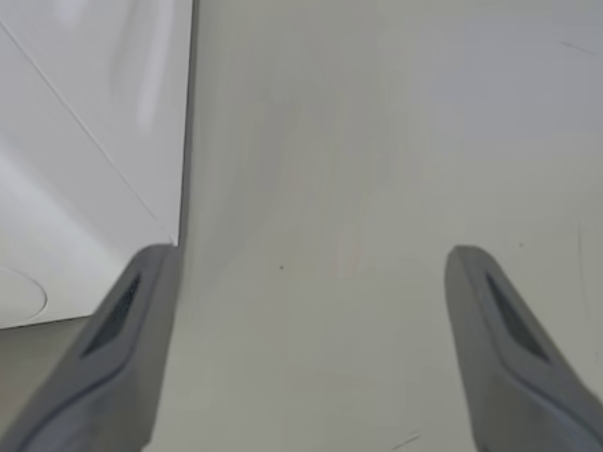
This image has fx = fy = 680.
> i need the depth for the point at column 387, row 223
Roughly is fine.
Along the camera's viewing axis, the point at column 387, row 223 is 16 in out.
> Please report the distance between the lens and the point at column 339, row 410. Roughly is fine.
The z-distance from the camera to the point at column 339, row 410 is 14 in.
> Identify the one closer to the camera: the point at column 66, row 189 or the point at column 487, row 208.
Looking at the point at column 66, row 189 and the point at column 487, row 208, what sits nearer the lens is the point at column 66, row 189.
> Estimate depth: the point at column 380, row 165. Roughly is fine.
Relative to the camera, the point at column 380, row 165 sits at a depth of 17 in.
> What distance separates the point at column 162, row 8 from the camera? Roughly is fine.
Relative to the camera, the point at column 162, row 8 sits at a depth of 18 in.
> How far is the point at column 455, row 191 away from the point at column 380, row 165? Roughly is fine.
Going straight from the point at column 455, row 191 to the point at column 380, row 165 covers 2 in.
